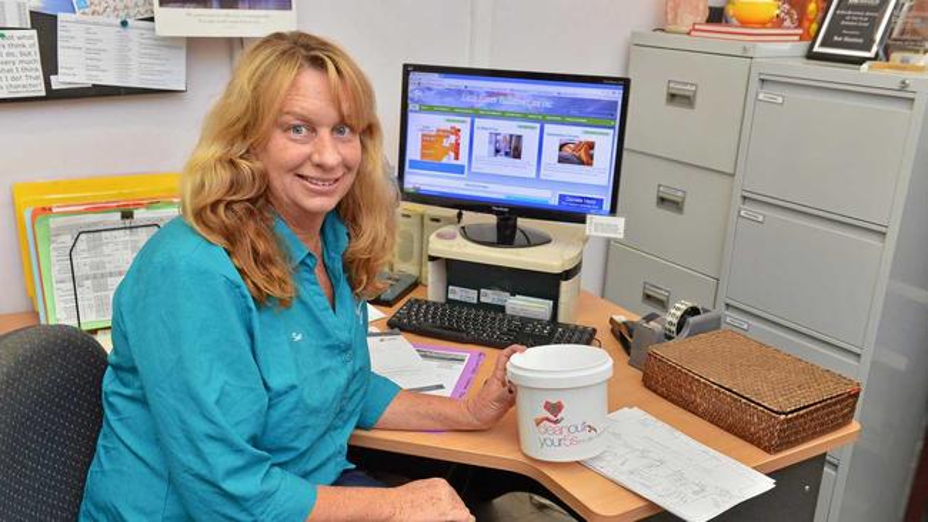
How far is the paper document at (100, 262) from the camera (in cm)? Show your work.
Opposite edges: (35, 215), (176, 214)
Actual size ≈ 30.0 cm
Size in pixels = sqrt((176 - 35)^2 + (215 - 214)^2) = 141 px
Focal length ≈ 860 px
Depth = focal length * actual size / size in pixels = 860 * 30.0 / 141 = 183.0 cm
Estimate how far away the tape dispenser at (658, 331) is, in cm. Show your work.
Opposite edges: (628, 363), (721, 315)
Actual size ≈ 20.3 cm
Size in pixels = sqrt((721 - 628)^2 + (363 - 315)^2) = 105 px
Depth = focal length * actual size / size in pixels = 860 * 20.3 / 105 = 166.3 cm
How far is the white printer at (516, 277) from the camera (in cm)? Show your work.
Opposite edges: (427, 255), (580, 275)
Actual size ≈ 33.8 cm
Size in pixels = sqrt((580 - 427)^2 + (275 - 255)^2) = 154 px
Depth = focal length * actual size / size in pixels = 860 * 33.8 / 154 = 188.8 cm
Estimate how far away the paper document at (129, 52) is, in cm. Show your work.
Opposite edges: (56, 46), (186, 55)
Actual size ≈ 28.4 cm
Size in pixels = sqrt((186 - 56)^2 + (55 - 46)^2) = 130 px
Depth = focal length * actual size / size in pixels = 860 * 28.4 / 130 = 187.9 cm
